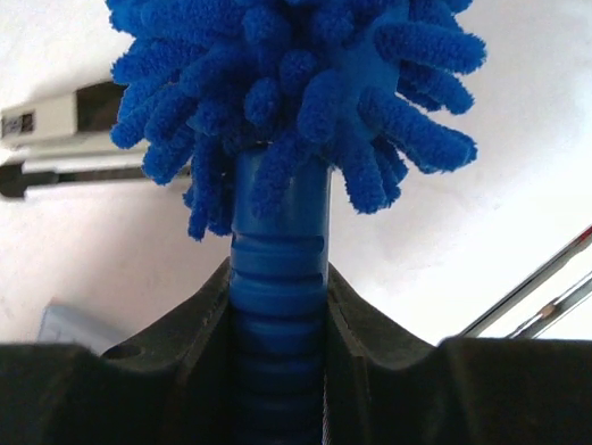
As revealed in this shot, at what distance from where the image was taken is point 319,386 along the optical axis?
0.373 feet

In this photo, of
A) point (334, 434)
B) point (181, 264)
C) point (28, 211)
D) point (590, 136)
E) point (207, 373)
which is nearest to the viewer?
point (207, 373)

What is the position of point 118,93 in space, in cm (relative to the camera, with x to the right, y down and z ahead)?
(-9.2, -6.7, 22.8)

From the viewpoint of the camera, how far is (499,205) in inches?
9.18

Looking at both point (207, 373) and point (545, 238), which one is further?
point (545, 238)

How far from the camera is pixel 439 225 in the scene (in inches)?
9.54

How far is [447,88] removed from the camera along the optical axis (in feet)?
0.35

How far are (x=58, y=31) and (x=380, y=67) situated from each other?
0.29 m

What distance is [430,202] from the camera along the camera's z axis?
24.3 centimetres

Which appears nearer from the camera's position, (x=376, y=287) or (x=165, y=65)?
(x=165, y=65)

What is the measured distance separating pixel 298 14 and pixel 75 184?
0.25 metres

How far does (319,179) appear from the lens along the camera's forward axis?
111 millimetres

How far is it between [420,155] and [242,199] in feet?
0.14

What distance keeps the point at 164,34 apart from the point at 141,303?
0.767 ft

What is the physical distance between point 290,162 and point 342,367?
0.145 ft

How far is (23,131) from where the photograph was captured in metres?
0.27

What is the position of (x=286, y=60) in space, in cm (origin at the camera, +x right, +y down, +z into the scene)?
(-0.2, -3.5, 9.5)

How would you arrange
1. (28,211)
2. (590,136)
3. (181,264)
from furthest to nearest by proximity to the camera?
(28,211)
(181,264)
(590,136)

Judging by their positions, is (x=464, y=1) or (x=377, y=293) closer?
(x=464, y=1)

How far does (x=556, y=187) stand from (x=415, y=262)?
0.259ft

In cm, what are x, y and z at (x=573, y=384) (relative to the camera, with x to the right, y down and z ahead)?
(2.1, 1.2, 3.4)

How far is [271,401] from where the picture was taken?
0.11 metres

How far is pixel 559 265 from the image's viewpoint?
0.747ft
